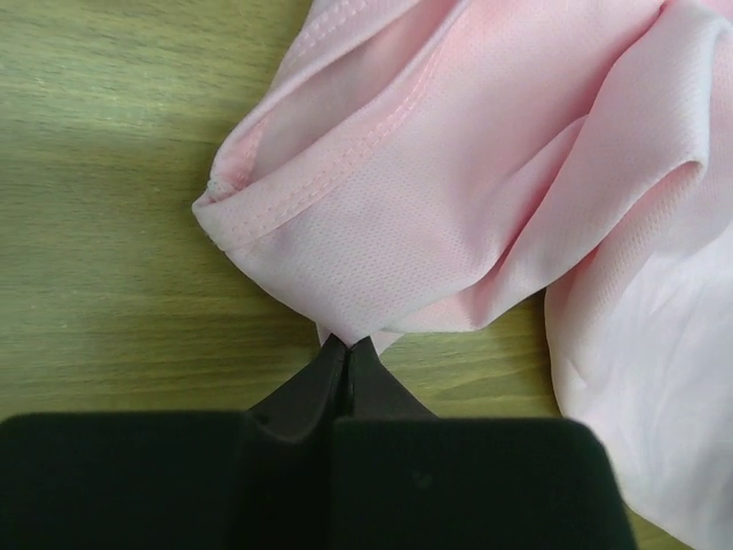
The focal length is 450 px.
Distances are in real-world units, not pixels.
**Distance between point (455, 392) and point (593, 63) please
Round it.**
It comes to 14 cm.

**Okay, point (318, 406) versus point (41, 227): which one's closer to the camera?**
Point (318, 406), by the look of it.

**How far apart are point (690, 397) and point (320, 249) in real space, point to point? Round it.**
Roughly 25 cm.

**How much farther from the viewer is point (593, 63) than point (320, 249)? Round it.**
Depth difference is 3 cm.

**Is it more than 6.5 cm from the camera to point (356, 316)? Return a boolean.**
True

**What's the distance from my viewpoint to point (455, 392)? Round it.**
Somewhere near 19 cm.

